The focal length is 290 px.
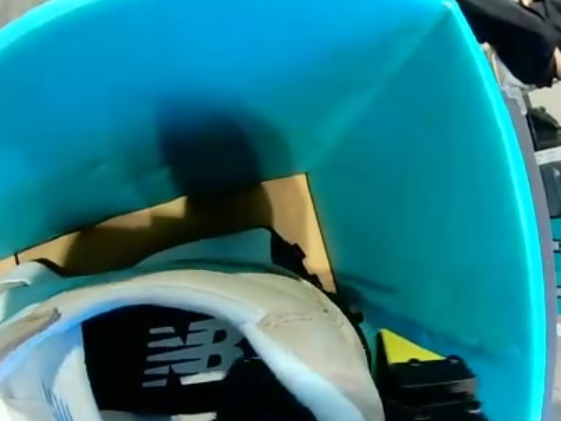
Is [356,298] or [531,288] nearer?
[531,288]

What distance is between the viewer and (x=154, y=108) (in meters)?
0.07

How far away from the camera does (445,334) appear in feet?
0.29

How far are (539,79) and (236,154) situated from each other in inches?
47.38

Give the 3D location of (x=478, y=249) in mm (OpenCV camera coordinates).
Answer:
(54, 11, 66)

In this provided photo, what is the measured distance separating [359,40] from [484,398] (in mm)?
125

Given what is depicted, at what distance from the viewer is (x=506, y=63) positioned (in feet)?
2.40

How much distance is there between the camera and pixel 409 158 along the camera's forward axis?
8.5cm

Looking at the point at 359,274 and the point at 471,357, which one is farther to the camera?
the point at 359,274

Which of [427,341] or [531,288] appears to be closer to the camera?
[531,288]

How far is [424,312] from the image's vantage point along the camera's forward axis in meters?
0.10

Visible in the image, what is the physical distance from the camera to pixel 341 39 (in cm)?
6.5

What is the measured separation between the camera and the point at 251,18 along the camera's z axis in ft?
0.17

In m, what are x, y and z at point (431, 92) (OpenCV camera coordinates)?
(0.039, -0.033, 0.067)

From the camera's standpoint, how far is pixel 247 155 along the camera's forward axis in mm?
130

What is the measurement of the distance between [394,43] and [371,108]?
0.03 metres
